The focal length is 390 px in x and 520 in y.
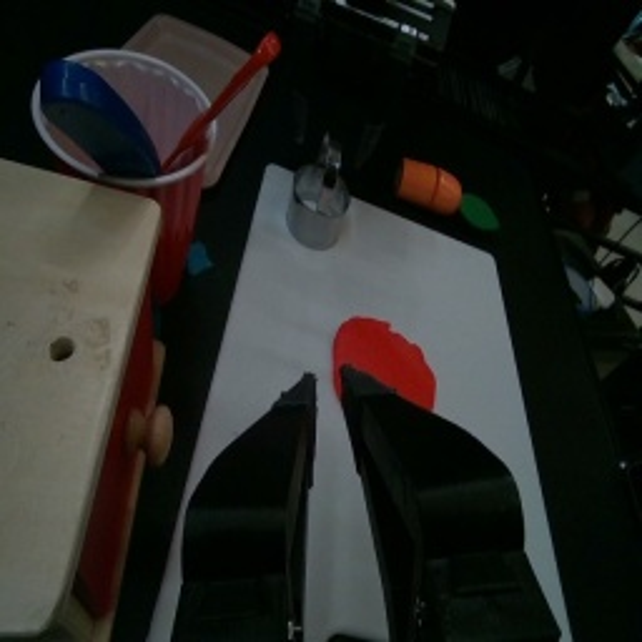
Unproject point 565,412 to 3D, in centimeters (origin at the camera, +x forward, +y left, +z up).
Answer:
(37.5, -23.6, -6.6)

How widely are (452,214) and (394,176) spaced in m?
0.078

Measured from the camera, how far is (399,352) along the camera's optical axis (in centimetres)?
33.7

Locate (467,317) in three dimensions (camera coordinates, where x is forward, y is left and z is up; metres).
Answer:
(0.396, -0.148, 0.003)

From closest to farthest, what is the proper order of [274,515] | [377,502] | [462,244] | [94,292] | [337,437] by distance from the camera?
[274,515]
[377,502]
[94,292]
[337,437]
[462,244]

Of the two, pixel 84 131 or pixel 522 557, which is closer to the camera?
pixel 522 557

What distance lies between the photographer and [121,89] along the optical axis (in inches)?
10.40

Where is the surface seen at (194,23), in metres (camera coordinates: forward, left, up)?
(0.511, 0.167, 0.294)

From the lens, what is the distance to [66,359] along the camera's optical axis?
0.521ft

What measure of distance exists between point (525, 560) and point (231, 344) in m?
0.254

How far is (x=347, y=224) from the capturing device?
16.01 inches

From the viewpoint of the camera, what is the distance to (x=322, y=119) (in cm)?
48.7

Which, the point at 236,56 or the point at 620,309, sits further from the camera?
the point at 620,309

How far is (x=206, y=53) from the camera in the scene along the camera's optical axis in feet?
1.566

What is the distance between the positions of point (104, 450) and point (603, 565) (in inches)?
14.19

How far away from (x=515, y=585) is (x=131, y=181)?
0.217 m

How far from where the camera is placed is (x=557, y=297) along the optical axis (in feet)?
1.518

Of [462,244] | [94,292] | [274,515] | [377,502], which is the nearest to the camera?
[274,515]

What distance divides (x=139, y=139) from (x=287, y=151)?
0.258 meters

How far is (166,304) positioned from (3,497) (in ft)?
0.589

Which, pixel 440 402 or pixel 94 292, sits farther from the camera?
pixel 440 402

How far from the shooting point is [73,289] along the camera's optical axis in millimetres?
174

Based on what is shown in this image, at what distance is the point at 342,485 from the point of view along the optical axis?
275 mm
